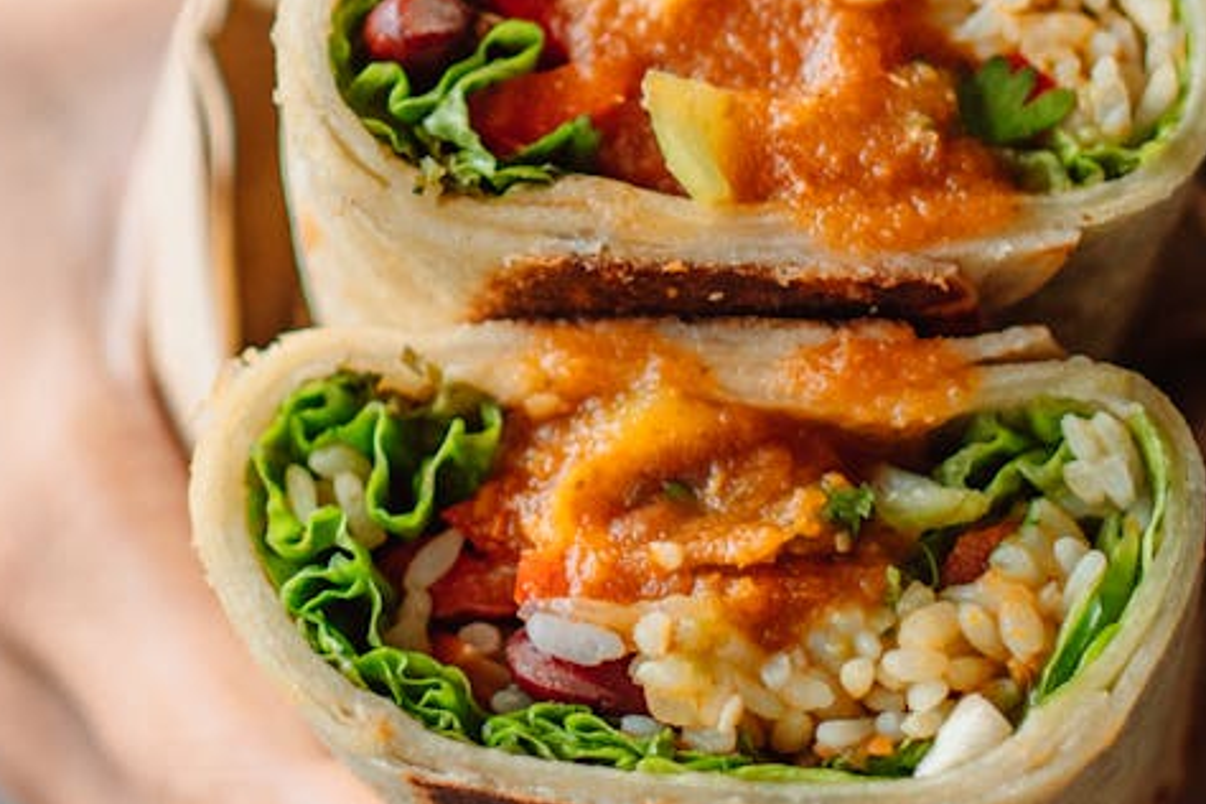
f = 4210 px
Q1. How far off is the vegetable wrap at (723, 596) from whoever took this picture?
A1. approx. 36.5 centimeters

